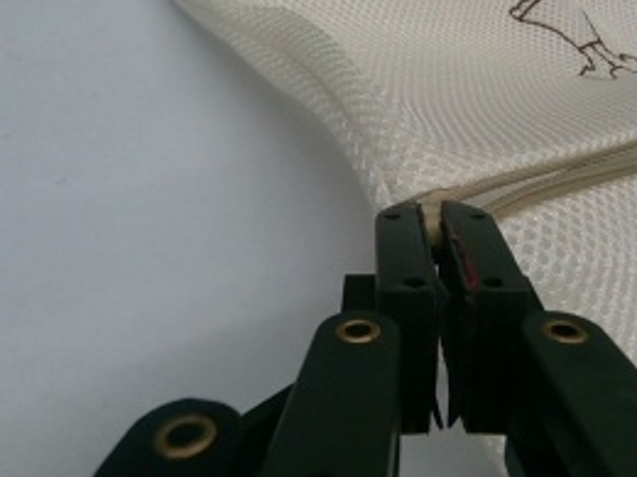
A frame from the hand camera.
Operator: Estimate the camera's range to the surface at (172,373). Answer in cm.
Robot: 17
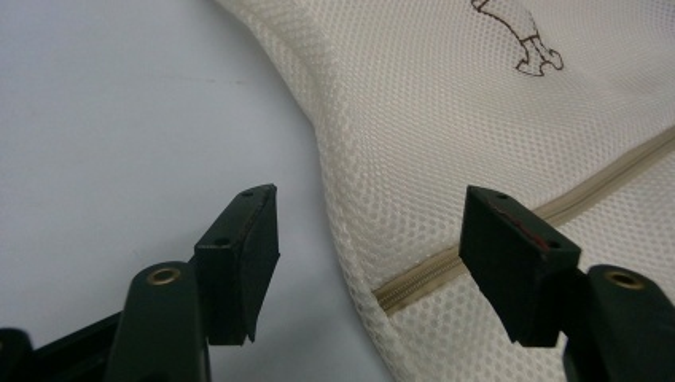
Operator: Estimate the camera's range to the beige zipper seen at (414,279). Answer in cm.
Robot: 13
